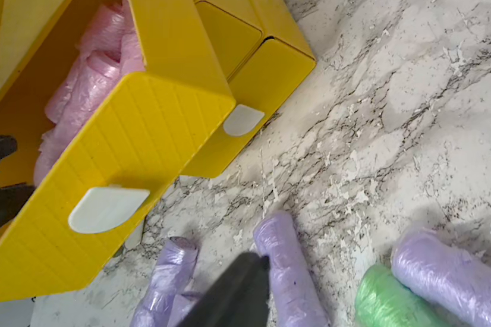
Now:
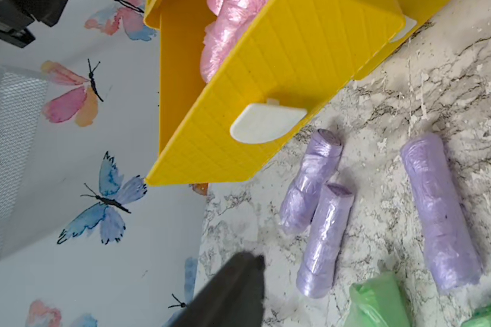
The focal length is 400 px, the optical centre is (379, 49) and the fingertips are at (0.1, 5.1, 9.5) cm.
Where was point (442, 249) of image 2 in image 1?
[291, 313]
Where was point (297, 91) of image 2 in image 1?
[140, 174]
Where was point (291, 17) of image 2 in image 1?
[132, 104]
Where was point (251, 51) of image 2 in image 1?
[94, 137]
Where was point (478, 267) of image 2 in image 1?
[325, 323]
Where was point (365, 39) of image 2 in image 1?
[201, 119]
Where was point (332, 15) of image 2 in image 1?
[170, 100]
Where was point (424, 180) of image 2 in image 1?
[274, 254]
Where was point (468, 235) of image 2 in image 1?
[316, 296]
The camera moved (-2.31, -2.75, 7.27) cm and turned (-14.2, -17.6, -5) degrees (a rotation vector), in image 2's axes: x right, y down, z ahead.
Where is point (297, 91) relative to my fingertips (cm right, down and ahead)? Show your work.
Same point in image 1: (140, 174)
Lens distortion: small, but non-square pixels can throw off triangulation
Estimated depth ≈ 22.1 cm
Right of the camera = (x - centre x) × depth / focal length = (297 - 379) × 22.1 / 400 = -4.5 cm
Down from the camera = (y - centre y) × depth / focal length = (91 - 49) × 22.1 / 400 = 2.3 cm
From the fingertips = (right, down, depth) - fingertips = (-4.5, 2.3, 22.1) - (0.1, 5.1, 9.5) = (-4.6, -2.8, 12.6) cm
Would closing now pinch that exact spot? no
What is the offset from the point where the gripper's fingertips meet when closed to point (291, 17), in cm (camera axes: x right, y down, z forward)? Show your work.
Same point in image 1: (132, 104)
Lens distortion: small, but non-square pixels can throw off triangulation
Estimated depth ≈ 17.5 cm
Right of the camera = (x - centre x) × depth / focal length = (291 - 379) × 17.5 / 400 = -3.9 cm
Down from the camera = (y - centre y) × depth / focal length = (17 - 49) × 17.5 / 400 = -1.4 cm
From the fingertips = (right, down, depth) - fingertips = (-3.9, -1.4, 17.5) - (0.1, 5.1, 9.5) = (-4.0, -6.5, 8.0) cm
Would closing now pinch that exact spot? no
